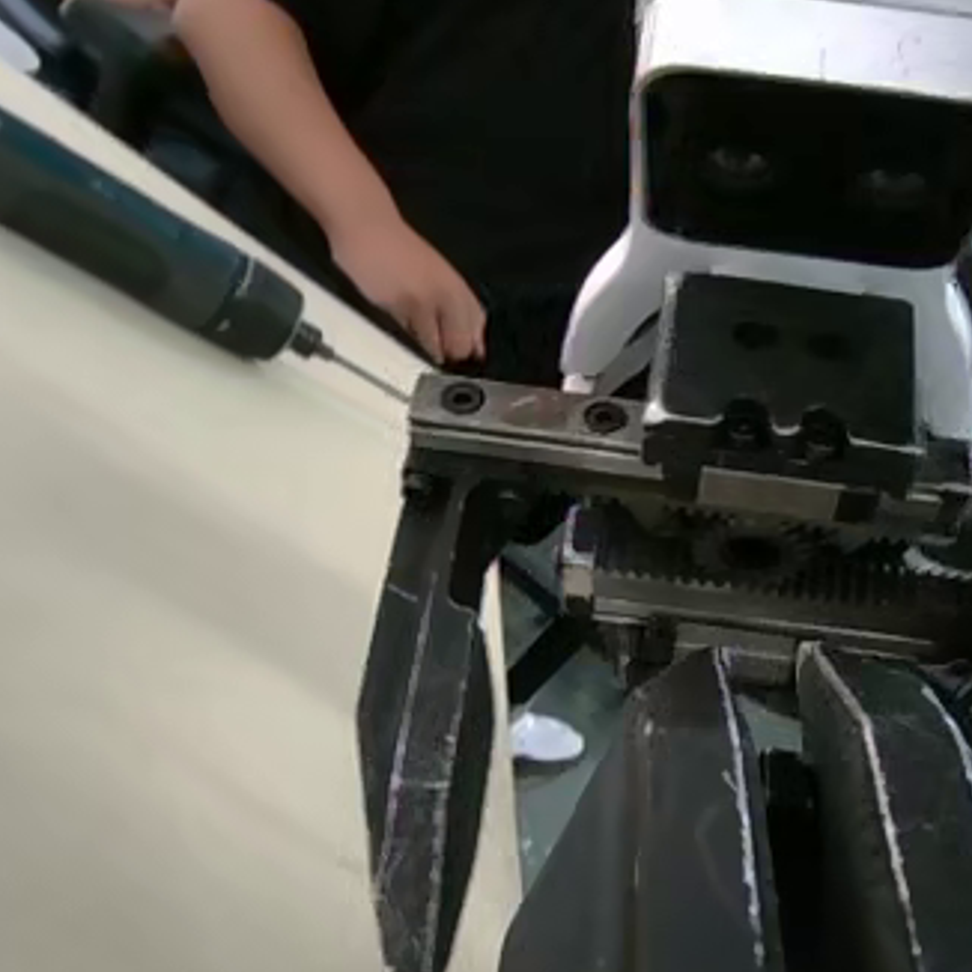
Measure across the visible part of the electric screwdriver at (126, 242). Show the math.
Actual span ≈ 3.7 cm
Endpoints: (105, 280), (150, 200)
Apparent span = √((150 − 105)² + (280 − 200)²) = 92 px
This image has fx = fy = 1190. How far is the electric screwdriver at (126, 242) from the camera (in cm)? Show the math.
Depth = focal length × actual span ÷ apparent span = 1190 × 3.7 ÷ 92 = 47.9 cm
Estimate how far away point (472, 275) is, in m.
0.937
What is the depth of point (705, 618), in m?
0.159
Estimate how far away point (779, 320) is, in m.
0.143
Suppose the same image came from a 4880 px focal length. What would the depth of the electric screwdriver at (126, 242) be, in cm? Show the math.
Depth = focal length × actual span ÷ apparent span = 4880 × 3.7 ÷ 92 = 196.3 cm
